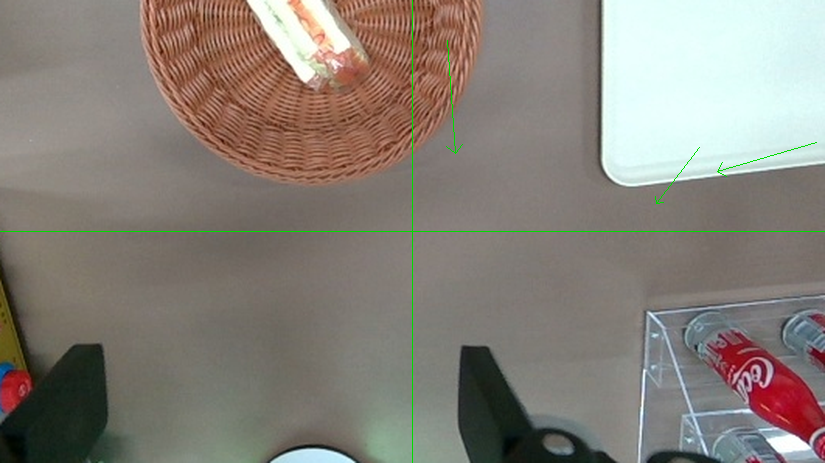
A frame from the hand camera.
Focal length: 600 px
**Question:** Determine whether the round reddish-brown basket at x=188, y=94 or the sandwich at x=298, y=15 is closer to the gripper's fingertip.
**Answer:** the sandwich

